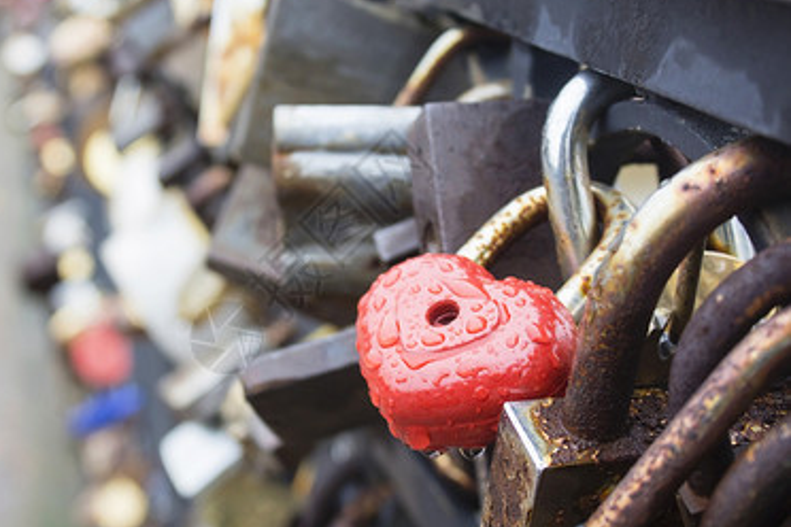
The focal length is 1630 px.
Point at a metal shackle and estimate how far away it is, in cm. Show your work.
Position in the image: (575, 162)
Edges: (564, 275), (583, 71)
Size in pixels = sqrt((583 - 564)**2 + (275 - 71)**2) = 205 px
Real size ~ 4.1 cm
Depth = focal length * real size / size in pixels = 1630 * 4.1 / 205 = 32.6 cm
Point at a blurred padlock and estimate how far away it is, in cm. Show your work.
Position in the image: (326, 60)
Edges: (237, 117), (415, 18)
Size in pixels = sqrt((415 - 237)**2 + (117 - 18)**2) = 204 px
Real size ~ 5.7 cm
Depth = focal length * real size / size in pixels = 1630 * 5.7 / 204 = 45.5 cm
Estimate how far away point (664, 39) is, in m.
0.316
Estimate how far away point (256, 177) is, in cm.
48.1
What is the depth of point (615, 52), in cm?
33.4
